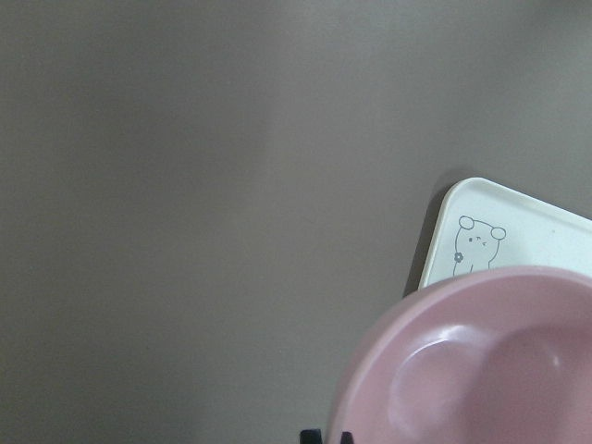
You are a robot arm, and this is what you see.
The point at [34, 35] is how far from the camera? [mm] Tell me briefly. Seen from the camera, the point at [34, 35] lies at a depth of 274mm.
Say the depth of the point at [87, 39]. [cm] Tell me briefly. The z-distance from the camera to the point at [87, 39] is 28.4cm.
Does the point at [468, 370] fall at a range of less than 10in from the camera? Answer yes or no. Yes.
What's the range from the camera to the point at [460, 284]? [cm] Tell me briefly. The point at [460, 284] has a depth from the camera of 19.0cm.
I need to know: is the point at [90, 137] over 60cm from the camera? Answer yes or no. No.
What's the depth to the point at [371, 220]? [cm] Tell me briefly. The range from the camera to the point at [371, 220] is 37.1cm.
